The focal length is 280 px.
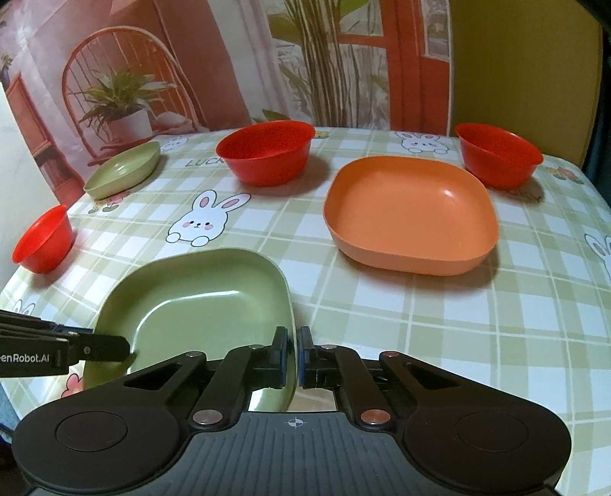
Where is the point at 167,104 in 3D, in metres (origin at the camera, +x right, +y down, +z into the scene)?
(-0.290, -0.378, 0.548)

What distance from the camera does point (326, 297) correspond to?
0.691 ft

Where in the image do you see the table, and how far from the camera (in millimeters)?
(439, 324), 175 millimeters

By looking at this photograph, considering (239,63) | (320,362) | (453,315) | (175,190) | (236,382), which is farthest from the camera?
(239,63)

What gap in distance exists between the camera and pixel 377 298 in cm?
20.1

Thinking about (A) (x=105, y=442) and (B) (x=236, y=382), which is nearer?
(A) (x=105, y=442)

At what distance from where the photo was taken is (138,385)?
0.068 meters

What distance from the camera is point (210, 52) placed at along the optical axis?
16.77 inches

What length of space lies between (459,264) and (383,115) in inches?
15.28

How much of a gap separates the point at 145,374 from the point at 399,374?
73 mm

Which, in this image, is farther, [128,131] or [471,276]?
[128,131]

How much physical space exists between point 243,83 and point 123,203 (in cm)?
32.8

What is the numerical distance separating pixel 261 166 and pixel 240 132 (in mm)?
99

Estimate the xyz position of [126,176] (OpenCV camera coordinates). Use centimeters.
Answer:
(-25.7, -14.0, 37.7)

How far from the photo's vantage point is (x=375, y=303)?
0.651 ft

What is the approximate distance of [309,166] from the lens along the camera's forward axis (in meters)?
0.350

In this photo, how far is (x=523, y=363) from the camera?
13.6cm

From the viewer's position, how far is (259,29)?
0.374 metres
